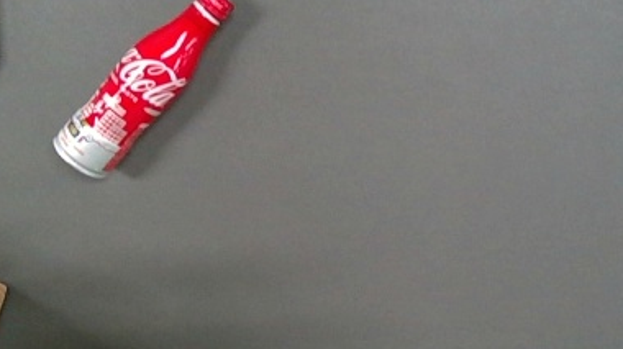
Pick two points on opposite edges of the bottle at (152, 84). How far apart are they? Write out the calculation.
Physical size ≈ 5.2 cm
Endpoints: (121, 58), (172, 101)
Size in pixels = √((172 - 121)² + (101 - 58)²) = 67 px
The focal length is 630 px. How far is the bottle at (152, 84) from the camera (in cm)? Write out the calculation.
Distance = focal length · physical size / size in pixels = 630 · 5.2 / 67 = 48.9 cm
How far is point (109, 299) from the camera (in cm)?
58.9
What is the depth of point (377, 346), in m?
0.597
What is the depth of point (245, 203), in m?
0.575
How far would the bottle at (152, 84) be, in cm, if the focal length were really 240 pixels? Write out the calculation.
Distance = focal length · physical size / size in pixels = 240 · 5.2 / 67 = 18.6 cm
